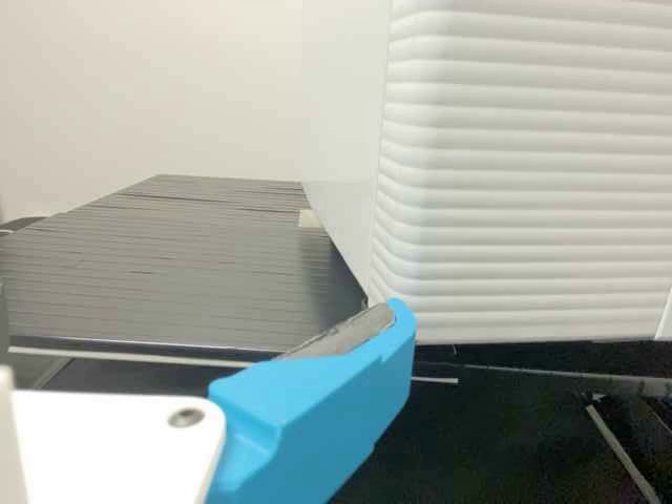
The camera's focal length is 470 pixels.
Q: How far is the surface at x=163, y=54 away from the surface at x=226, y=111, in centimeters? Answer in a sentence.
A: From the surface at x=163, y=54 to the surface at x=226, y=111 it is 13.6 centimeters.
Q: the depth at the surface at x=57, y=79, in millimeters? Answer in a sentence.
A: The surface at x=57, y=79 sits 823 millimeters from the camera.
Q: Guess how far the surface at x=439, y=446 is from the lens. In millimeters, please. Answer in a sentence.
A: Relative to the camera, the surface at x=439, y=446 sits at a depth of 424 millimeters.
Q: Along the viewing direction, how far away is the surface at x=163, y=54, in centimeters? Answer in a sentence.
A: Along the camera's viewing axis, the surface at x=163, y=54 is 80.1 centimeters out.
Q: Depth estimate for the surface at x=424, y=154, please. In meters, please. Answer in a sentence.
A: From where the picture was taken, the surface at x=424, y=154 is about 0.172 meters away.
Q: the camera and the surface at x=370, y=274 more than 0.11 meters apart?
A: Yes.
